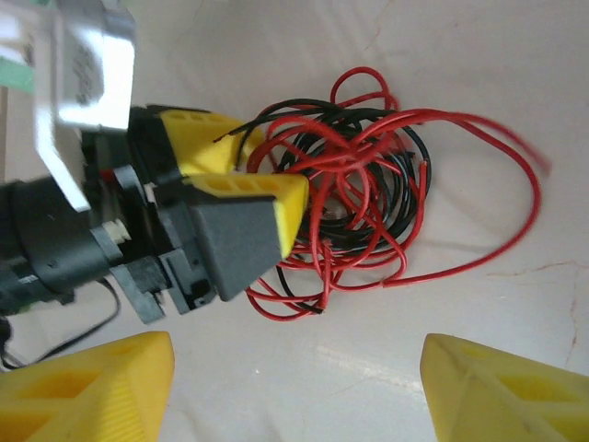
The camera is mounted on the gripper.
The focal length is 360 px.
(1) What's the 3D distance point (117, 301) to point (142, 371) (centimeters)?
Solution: 31.8cm
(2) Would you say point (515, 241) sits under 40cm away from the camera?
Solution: yes
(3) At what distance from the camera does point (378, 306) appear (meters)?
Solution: 0.212m
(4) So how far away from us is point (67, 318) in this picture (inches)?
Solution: 16.4in
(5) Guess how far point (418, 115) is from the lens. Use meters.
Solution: 0.162m
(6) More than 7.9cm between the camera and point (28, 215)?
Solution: yes
